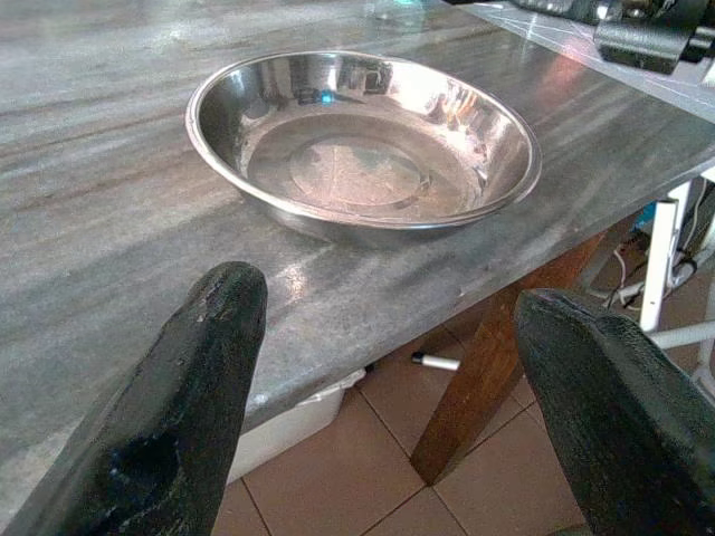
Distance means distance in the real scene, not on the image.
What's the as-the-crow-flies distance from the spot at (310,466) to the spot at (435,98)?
They're about 755 millimeters apart.
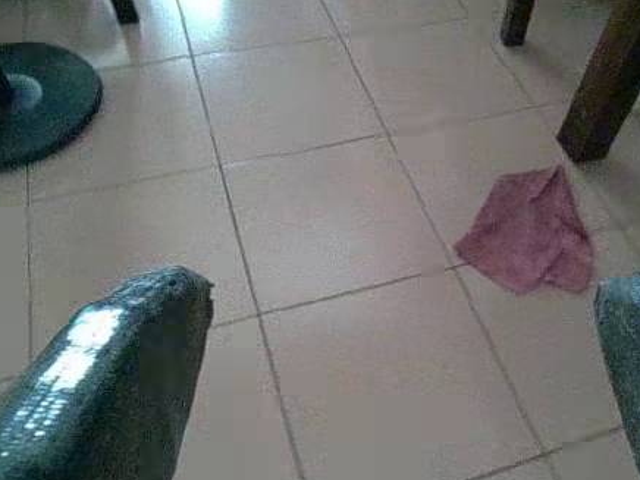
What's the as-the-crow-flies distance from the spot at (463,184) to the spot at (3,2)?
They're about 959 millimeters apart.
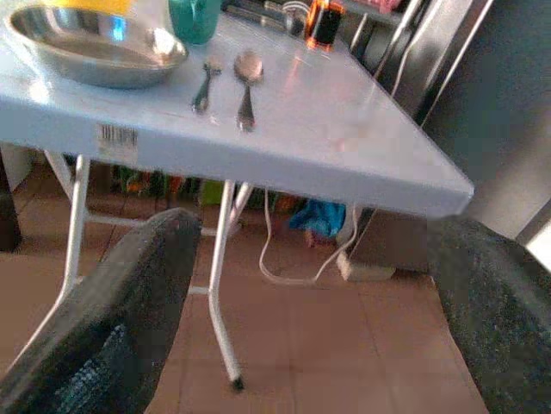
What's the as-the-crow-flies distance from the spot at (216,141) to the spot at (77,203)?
They're about 616 millimeters apart.
